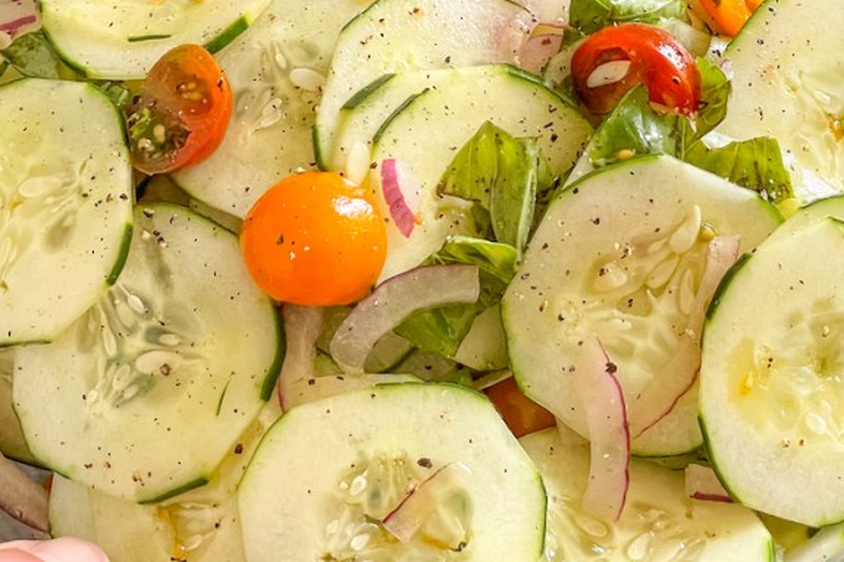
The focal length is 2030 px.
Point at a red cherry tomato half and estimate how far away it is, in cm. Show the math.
Pixel: (179, 110)
Edges: (147, 173), (207, 52)
Size in the image = √((207 − 147)² + (173 − 52)²) = 135 px
Real size ≈ 2.2 cm
Distance from the camera = focal length × real size ÷ size in the image = 2030 × 2.2 ÷ 135 = 33.1 cm
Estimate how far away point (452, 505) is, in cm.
31.4
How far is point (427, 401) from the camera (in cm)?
31.6
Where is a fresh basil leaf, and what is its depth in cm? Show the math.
Pixel: (461, 317)
Edges: (419, 349), (499, 242)
Size in the image = √((499 − 419)² + (349 − 242)²) = 134 px
Real size ≈ 2.2 cm
Distance from the camera = focal length × real size ÷ size in the image = 2030 × 2.2 ÷ 134 = 33.3 cm
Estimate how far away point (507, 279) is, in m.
0.330
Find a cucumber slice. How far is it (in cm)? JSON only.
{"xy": [360, 556], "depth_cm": 31.9}
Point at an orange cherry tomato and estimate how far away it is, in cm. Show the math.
Pixel: (314, 239)
Edges: (241, 234), (385, 244)
Size in the image = √((385 − 241)² + (244 − 234)²) = 144 px
Real size ≈ 2.3 cm
Distance from the camera = focal length × real size ÷ size in the image = 2030 × 2.3 ÷ 144 = 32.4 cm
